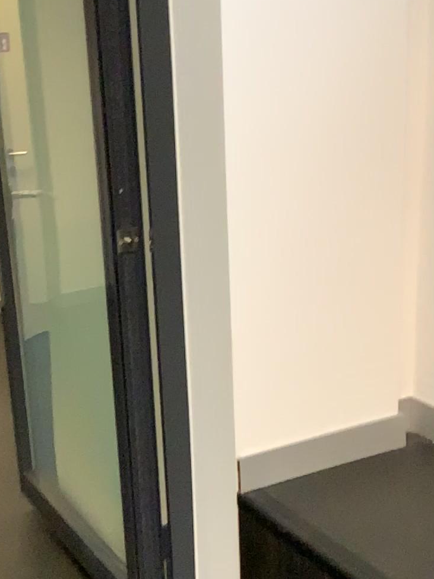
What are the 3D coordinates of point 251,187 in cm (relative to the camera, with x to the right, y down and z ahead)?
(7, -20, 184)

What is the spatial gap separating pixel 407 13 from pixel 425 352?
0.73m

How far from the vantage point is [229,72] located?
1.78 metres

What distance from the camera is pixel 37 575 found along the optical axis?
2.68m

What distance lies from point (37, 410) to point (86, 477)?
455 millimetres

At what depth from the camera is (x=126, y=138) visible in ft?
6.65

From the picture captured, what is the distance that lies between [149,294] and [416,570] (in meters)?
0.82

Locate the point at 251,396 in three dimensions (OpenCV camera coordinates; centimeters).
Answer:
(7, 22, 194)

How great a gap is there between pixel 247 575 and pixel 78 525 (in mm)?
843

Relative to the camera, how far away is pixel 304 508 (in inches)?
74.9

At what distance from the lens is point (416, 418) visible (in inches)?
85.2

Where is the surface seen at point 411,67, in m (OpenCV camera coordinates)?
(0.41, -0.46, 2.01)

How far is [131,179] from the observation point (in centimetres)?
203

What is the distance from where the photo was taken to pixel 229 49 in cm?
177

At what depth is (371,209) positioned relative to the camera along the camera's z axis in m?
2.02

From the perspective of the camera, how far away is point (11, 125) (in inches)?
108
